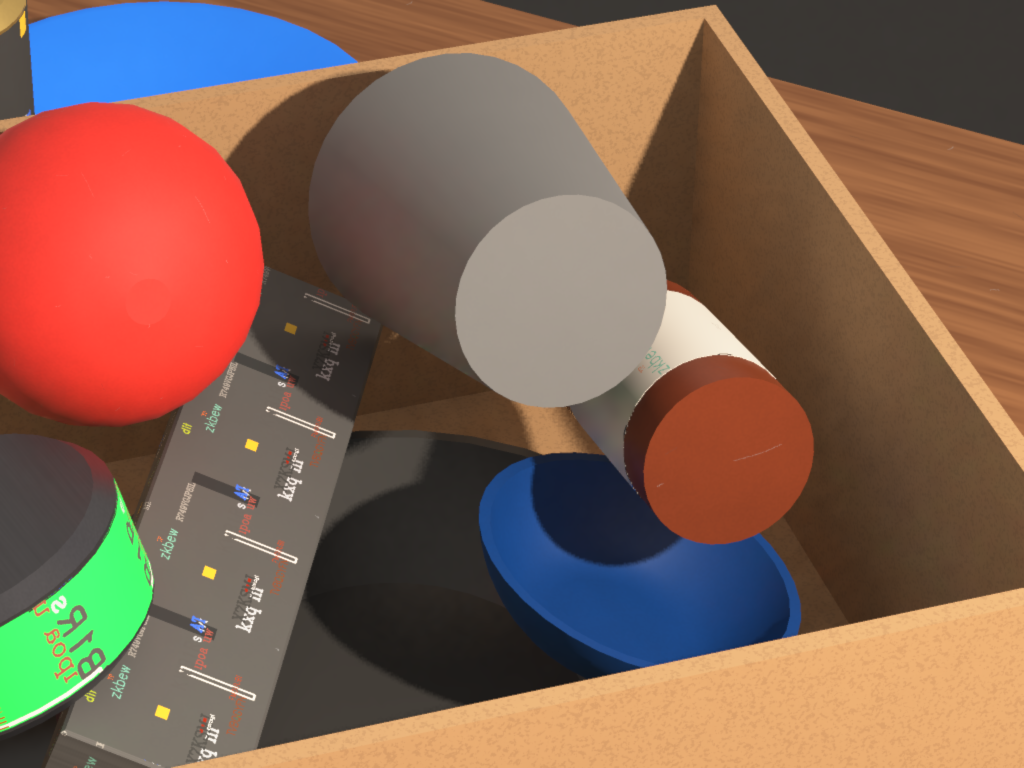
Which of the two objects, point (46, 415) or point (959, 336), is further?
point (959, 336)

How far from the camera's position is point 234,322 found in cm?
90.9

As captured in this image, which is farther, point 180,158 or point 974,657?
point 180,158

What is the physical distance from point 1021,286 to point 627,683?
0.365m

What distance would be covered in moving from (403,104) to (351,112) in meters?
0.018

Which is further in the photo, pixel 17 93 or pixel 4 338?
pixel 17 93

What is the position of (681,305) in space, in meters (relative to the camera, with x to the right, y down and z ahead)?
(0.044, -0.020, 0.951)

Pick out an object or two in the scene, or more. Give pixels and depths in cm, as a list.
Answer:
- bowl (621, 572): 96.2 cm
- bottle (703, 430): 90.9 cm

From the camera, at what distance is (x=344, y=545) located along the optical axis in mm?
994

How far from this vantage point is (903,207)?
116.7cm

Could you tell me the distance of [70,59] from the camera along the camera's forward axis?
3.939ft

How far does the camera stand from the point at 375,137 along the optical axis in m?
0.943

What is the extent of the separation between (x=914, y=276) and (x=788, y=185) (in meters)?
0.160

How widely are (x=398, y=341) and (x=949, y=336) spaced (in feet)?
0.671

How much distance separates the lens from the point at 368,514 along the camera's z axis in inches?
39.29

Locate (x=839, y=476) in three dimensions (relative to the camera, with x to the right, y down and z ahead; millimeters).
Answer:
(88, 25, 990)

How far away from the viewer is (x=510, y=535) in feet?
3.095

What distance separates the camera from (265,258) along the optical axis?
40.45 inches
